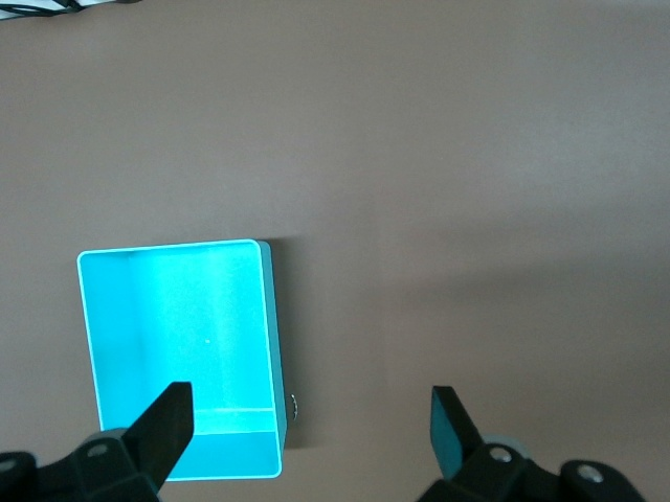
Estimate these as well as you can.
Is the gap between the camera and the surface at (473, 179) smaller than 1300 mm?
yes
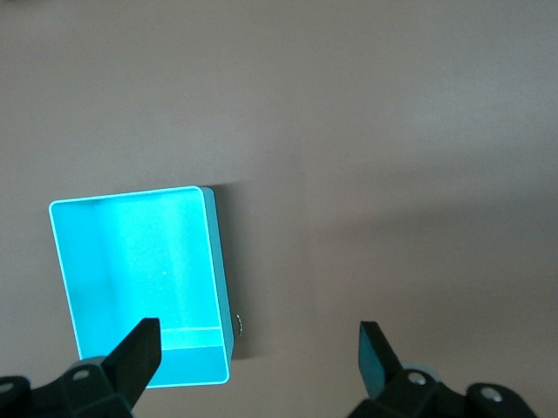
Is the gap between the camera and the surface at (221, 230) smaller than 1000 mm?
yes
